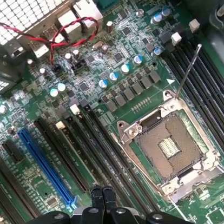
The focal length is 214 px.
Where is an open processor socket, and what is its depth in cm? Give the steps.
Location: (168, 148)
Opposite edges: (146, 115), (193, 186)
Apparent size = sqrt((193 - 146)**2 + (186 - 115)**2) = 85 px
Actual size ~ 8.5 cm
Distance from the camera = focal length * actual size / apparent size = 214 * 8.5 / 85 = 21.4 cm
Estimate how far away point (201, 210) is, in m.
0.224
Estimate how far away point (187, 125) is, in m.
0.218
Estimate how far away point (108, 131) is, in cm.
22.1
